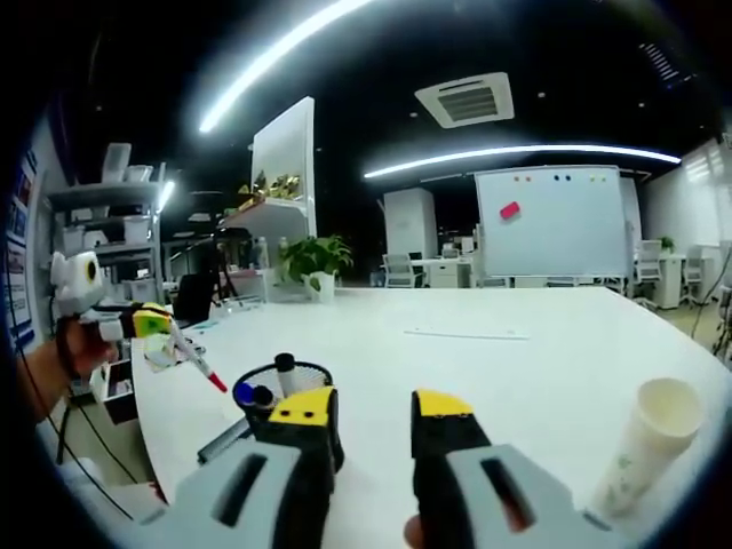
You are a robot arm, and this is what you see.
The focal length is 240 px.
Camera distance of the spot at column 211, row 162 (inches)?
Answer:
115.6 in
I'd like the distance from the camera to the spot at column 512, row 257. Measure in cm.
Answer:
114.1 cm
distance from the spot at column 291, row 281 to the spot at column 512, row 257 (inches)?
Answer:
46.0 in
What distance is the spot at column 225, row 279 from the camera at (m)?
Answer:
1.124 m
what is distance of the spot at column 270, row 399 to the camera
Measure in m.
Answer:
0.133 m
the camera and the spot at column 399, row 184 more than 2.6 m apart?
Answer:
Yes
